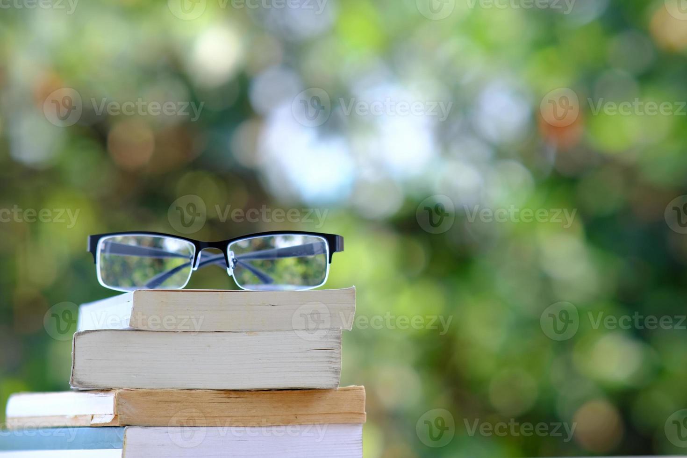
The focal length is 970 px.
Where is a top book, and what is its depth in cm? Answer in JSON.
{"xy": [220, 311], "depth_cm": 48.8}
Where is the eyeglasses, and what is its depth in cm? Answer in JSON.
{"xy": [236, 257], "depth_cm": 58.2}
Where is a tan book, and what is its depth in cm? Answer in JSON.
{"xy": [188, 408], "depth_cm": 48.0}
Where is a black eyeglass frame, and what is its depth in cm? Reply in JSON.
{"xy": [219, 245], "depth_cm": 57.0}
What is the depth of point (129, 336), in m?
0.485
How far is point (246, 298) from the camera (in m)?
0.489
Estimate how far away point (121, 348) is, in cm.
48.6
